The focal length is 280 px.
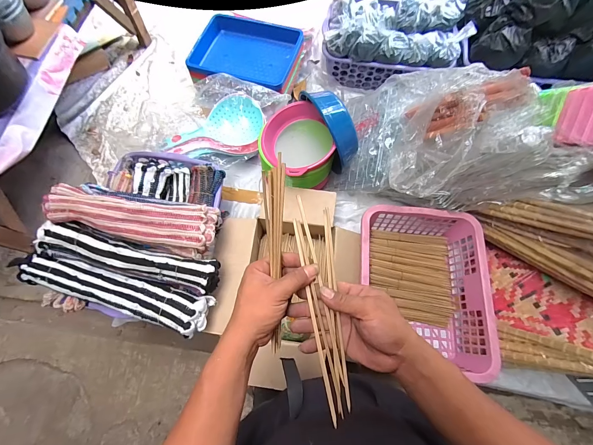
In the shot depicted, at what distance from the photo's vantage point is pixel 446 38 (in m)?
0.885

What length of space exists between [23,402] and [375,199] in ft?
5.200

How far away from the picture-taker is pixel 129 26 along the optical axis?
1.426 meters

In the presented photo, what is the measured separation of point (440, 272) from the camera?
33.04 inches

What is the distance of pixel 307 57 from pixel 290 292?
0.988 meters

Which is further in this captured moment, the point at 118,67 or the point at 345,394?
the point at 118,67

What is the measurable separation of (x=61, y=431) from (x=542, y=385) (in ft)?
5.350

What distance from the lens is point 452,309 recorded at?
80.1 centimetres

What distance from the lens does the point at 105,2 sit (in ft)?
4.116

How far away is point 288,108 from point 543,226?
0.653 meters

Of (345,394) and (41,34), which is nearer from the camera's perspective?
(345,394)

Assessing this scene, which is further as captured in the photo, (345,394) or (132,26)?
(132,26)

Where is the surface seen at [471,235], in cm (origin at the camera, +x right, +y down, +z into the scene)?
(46.6, 3.3, 77.3)

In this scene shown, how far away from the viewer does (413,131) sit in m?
0.646

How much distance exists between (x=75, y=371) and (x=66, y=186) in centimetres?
94.0

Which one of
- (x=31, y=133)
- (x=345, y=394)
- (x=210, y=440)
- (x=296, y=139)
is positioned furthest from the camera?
(x=31, y=133)

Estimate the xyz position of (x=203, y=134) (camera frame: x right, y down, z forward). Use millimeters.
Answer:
(-280, -264, 849)

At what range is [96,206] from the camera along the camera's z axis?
0.621 metres

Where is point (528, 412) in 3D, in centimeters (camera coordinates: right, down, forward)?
(87.3, 71.6, 109.5)

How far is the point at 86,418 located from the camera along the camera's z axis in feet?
3.591

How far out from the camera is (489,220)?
29.77 inches

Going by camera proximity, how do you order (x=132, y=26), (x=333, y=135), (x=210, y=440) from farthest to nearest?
(x=132, y=26) > (x=333, y=135) > (x=210, y=440)

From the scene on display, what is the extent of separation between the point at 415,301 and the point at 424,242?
181 millimetres
